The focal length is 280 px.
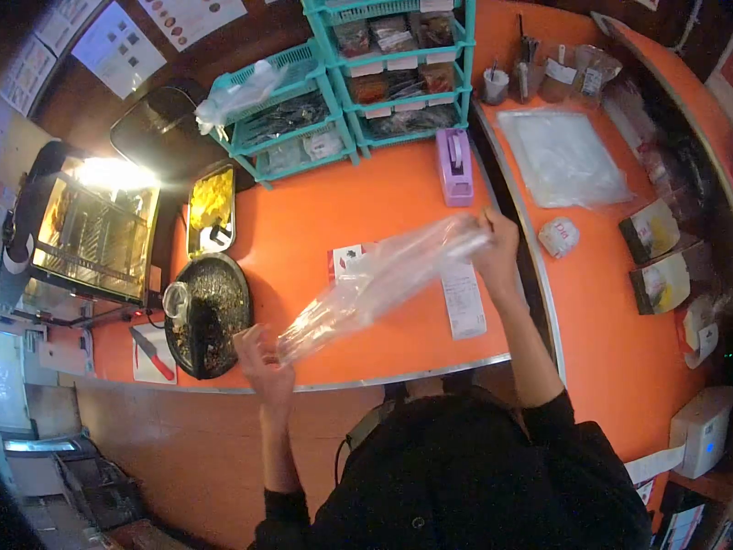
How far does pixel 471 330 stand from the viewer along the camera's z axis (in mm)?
569

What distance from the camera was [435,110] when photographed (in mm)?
658

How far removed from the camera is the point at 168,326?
695mm

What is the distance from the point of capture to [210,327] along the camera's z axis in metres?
0.68

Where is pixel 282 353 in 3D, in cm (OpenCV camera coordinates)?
(-12.3, 11.3, 38.5)

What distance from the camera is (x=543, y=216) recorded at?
19.73 inches

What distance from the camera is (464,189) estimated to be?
593 millimetres

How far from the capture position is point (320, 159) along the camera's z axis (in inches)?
28.56

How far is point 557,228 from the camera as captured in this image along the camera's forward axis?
17.94 inches

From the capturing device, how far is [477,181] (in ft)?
2.14
